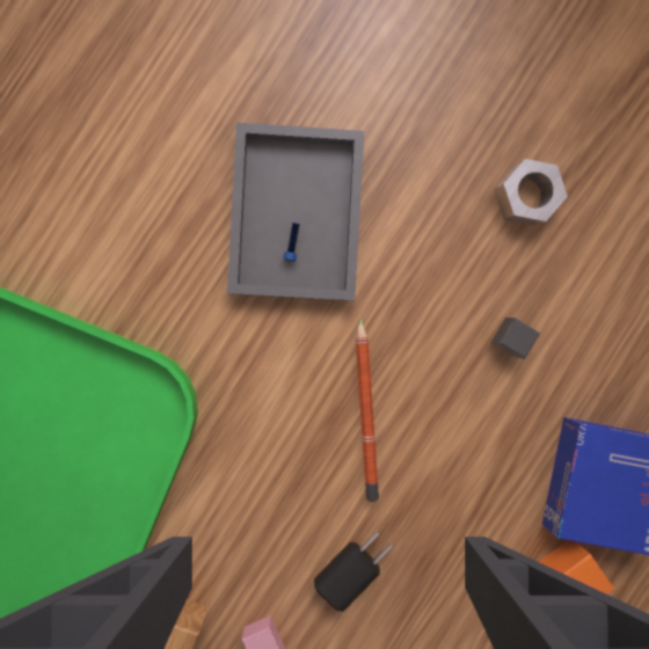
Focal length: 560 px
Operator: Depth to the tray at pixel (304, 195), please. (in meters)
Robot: 0.391 m
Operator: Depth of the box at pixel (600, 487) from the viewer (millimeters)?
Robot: 377 mm
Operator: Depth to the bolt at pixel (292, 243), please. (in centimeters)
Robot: 38.5 cm
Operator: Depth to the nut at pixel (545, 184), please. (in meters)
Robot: 0.389 m
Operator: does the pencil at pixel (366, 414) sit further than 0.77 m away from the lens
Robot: no
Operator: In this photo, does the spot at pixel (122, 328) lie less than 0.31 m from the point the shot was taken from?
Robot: no
